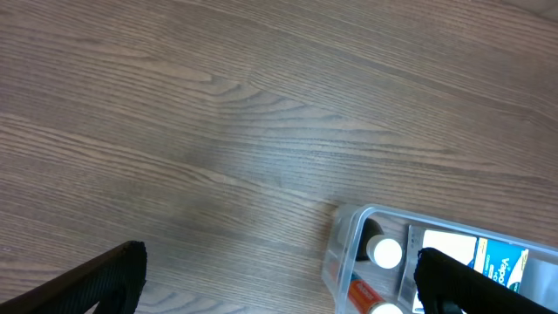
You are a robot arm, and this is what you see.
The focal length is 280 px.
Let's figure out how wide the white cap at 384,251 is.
3.4 centimeters.

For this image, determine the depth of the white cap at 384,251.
28.0 centimeters.

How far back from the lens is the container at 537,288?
38.0 centimeters.

